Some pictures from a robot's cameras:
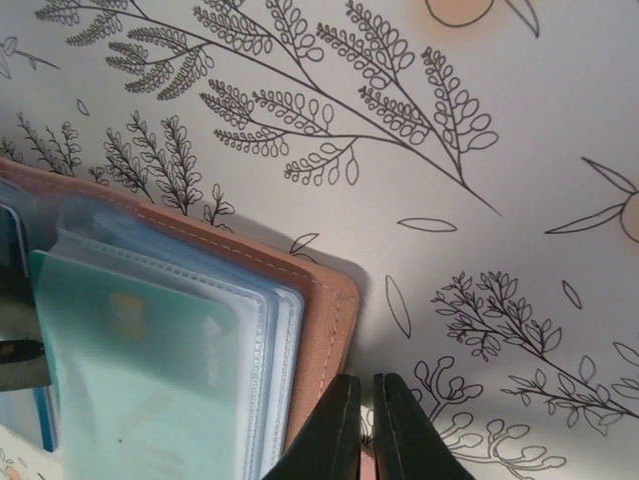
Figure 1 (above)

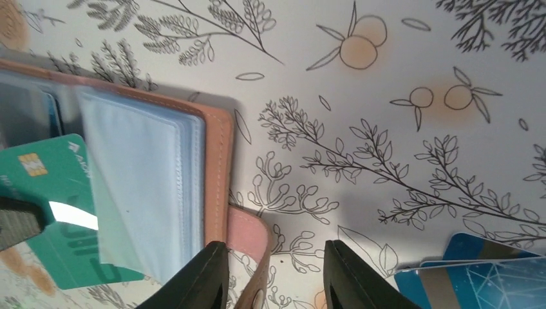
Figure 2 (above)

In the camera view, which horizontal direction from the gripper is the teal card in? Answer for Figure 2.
Left.

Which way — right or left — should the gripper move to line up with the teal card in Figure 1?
Left.

